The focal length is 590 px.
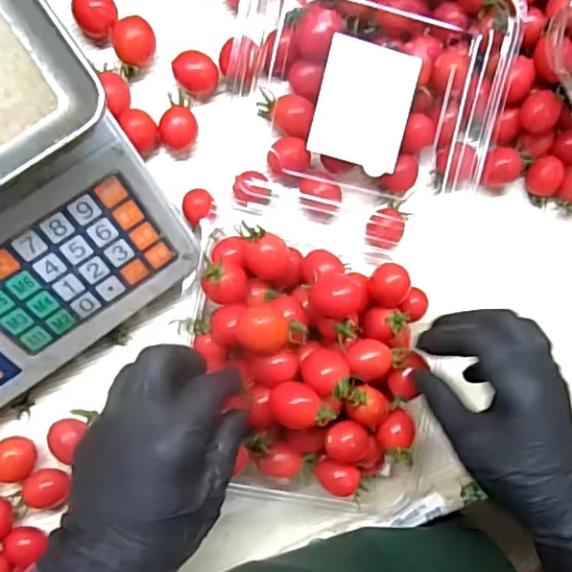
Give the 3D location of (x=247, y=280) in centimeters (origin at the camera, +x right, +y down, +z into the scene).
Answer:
(-2.4, -0.2, 36.6)

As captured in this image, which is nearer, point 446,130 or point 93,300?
point 93,300

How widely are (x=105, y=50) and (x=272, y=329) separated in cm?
23.0

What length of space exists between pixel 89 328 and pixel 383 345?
0.187 m

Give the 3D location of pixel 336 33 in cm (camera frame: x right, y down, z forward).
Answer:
(3.3, -16.2, 39.3)

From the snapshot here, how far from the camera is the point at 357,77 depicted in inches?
15.52

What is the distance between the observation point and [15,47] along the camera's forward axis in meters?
0.303

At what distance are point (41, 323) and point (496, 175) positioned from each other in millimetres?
325

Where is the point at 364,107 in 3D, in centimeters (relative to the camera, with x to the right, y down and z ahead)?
(5.2, -11.6, 39.5)

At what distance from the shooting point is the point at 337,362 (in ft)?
1.154

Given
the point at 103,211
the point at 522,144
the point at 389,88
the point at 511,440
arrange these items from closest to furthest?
the point at 511,440 < the point at 103,211 < the point at 389,88 < the point at 522,144

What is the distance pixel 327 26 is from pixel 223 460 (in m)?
0.278

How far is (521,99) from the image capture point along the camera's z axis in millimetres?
417

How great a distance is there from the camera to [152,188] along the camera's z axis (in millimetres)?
355

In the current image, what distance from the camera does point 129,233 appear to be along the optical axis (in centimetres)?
35.6

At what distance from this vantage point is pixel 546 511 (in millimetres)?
291

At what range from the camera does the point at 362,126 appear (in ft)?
1.300

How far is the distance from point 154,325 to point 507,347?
236 millimetres

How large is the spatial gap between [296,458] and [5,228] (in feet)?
0.722

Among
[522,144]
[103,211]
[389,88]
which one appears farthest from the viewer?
[522,144]

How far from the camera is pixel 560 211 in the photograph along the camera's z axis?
17.87 inches

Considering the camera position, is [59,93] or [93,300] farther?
[93,300]

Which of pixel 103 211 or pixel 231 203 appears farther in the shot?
pixel 231 203
